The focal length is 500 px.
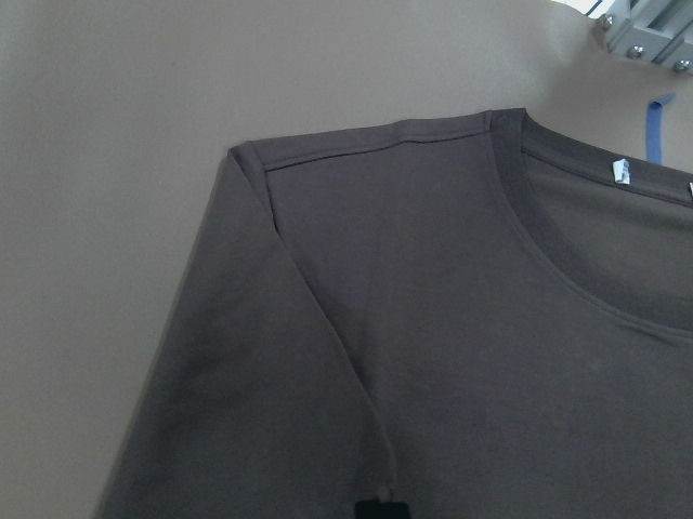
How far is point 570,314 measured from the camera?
25.2 centimetres

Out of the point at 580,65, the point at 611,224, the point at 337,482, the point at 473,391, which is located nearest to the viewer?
the point at 337,482

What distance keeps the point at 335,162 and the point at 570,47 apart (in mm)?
177

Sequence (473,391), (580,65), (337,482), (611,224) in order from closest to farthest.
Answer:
1. (337,482)
2. (473,391)
3. (611,224)
4. (580,65)

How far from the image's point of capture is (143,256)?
229 millimetres

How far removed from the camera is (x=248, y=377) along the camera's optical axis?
0.217 metres

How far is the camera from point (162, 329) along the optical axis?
8.61 inches

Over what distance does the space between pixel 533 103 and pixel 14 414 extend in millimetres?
303

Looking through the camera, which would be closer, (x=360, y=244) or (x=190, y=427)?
(x=190, y=427)

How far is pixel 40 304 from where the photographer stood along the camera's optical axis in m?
0.214

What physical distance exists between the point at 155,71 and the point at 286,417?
0.622ft

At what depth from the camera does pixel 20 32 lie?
0.259 metres

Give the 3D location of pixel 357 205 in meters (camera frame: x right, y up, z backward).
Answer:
(0.005, 0.029, -0.255)

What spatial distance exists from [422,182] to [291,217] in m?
0.073

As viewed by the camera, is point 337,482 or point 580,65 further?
point 580,65

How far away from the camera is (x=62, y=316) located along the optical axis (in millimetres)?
214

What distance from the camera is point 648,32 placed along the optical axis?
296 millimetres

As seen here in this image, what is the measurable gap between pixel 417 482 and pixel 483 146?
177 mm

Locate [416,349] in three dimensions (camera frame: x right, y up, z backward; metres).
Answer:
(0.032, -0.040, -0.233)

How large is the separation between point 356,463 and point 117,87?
21.7 centimetres

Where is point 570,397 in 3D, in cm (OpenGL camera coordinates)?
(10.4, -6.3, -23.5)

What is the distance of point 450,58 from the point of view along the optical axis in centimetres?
30.0
